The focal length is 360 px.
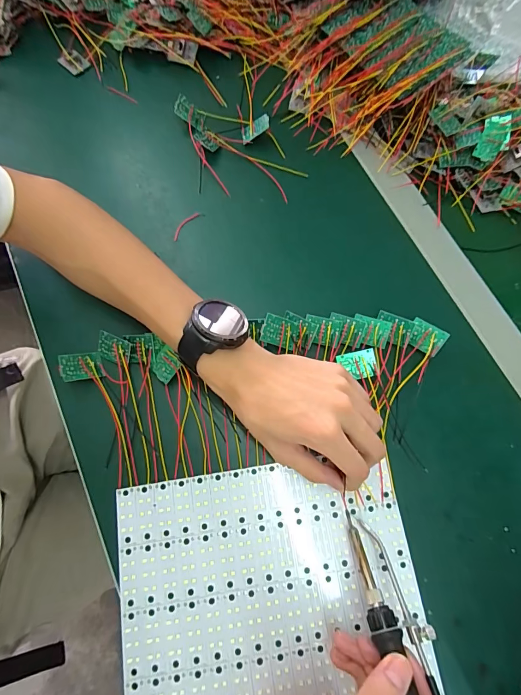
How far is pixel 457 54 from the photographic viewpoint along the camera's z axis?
39.3cm

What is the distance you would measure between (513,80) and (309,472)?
1.780ft

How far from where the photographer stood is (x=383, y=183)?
0.405m

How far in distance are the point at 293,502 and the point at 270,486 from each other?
0.076 feet

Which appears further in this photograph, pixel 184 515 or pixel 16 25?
pixel 16 25

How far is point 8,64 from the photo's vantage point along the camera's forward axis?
0.454m

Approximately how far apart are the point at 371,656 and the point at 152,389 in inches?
10.37

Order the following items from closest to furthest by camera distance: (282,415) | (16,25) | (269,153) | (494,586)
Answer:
1. (282,415)
2. (494,586)
3. (269,153)
4. (16,25)

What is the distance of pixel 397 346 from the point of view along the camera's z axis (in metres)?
0.346

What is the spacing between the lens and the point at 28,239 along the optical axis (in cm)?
31.0

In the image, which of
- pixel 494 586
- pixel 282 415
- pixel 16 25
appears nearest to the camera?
pixel 282 415

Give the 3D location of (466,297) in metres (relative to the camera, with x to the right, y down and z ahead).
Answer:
(0.216, -0.052, 0.374)

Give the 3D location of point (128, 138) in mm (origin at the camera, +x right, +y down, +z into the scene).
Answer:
(-157, -248, 424)

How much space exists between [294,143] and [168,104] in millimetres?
154

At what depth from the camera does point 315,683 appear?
0.888 feet

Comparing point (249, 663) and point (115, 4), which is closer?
point (249, 663)

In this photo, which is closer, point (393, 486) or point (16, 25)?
point (393, 486)

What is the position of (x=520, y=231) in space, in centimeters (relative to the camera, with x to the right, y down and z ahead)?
(30.0, -13.3, 41.1)

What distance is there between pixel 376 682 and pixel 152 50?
0.659 meters

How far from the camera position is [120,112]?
43.4 cm

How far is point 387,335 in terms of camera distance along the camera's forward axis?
13.50 inches

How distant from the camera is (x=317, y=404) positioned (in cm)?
26.0

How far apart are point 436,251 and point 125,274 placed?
0.320m
